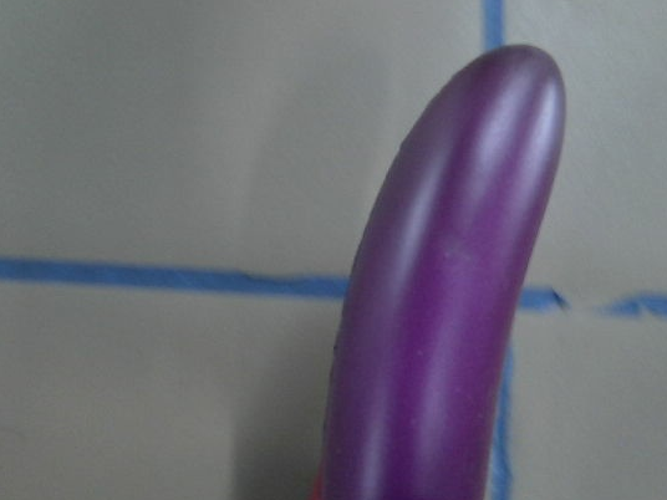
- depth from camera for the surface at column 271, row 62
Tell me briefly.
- Approximately 25.2 cm.
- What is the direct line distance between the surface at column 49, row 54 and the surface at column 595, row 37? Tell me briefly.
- Just about 23.6 cm.
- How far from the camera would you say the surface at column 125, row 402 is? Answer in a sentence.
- The camera is 24.1 cm from the surface at column 125, row 402.
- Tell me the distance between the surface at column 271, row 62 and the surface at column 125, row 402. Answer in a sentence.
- They're about 15.6 cm apart.
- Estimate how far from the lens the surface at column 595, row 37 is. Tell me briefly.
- Close to 24.6 cm.
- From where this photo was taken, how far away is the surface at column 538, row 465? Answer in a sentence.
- I'd say 22.8 cm.
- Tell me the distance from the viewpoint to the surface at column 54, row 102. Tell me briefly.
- 25.7 cm.
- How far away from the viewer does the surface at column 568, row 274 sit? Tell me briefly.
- Maybe 22.9 cm.
